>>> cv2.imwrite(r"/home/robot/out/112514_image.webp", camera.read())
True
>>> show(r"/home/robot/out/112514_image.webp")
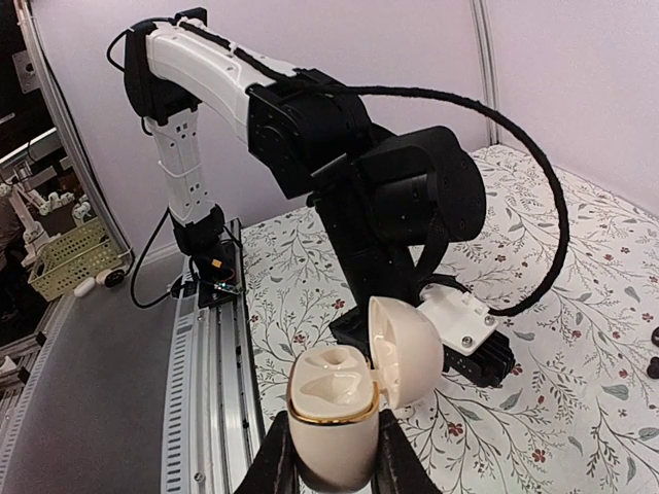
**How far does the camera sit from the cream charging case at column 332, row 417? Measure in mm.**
67 mm

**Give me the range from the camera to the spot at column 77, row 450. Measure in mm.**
343 mm

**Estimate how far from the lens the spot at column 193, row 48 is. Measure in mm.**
263 mm

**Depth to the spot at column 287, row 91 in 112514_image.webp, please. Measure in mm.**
238 mm

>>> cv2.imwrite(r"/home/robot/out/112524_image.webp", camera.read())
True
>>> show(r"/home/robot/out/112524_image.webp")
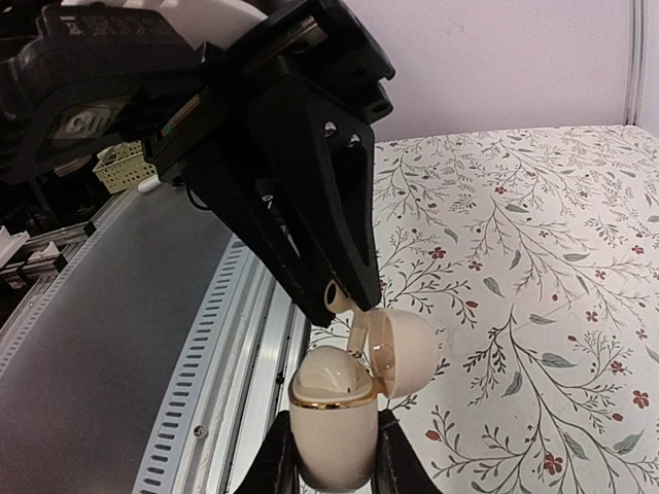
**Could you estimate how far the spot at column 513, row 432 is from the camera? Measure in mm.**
202 mm

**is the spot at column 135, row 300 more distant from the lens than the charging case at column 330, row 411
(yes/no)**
Yes

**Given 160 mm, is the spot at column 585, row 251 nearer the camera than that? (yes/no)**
No

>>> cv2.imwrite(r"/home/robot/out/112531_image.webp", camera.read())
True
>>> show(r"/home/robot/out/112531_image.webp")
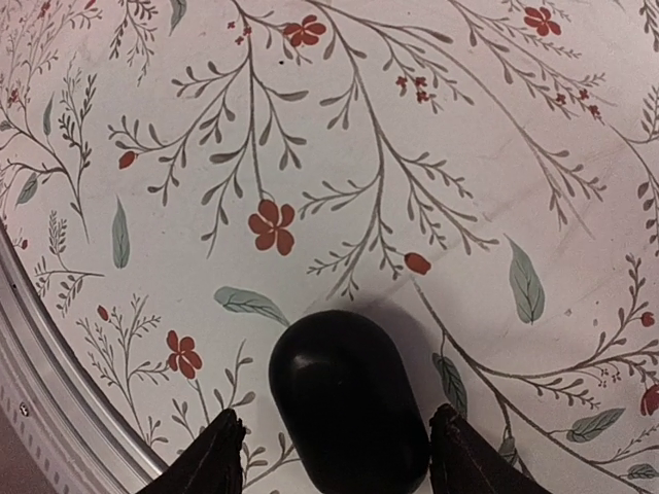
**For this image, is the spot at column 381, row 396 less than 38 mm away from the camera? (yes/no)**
No

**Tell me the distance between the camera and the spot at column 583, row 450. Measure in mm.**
88 mm

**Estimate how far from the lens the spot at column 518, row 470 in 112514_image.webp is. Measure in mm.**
237 mm

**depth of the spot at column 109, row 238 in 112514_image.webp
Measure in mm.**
746 mm

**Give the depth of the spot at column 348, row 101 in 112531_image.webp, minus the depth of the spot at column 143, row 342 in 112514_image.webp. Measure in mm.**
-406 mm

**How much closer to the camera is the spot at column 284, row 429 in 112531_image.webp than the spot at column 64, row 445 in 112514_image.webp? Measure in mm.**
238 mm

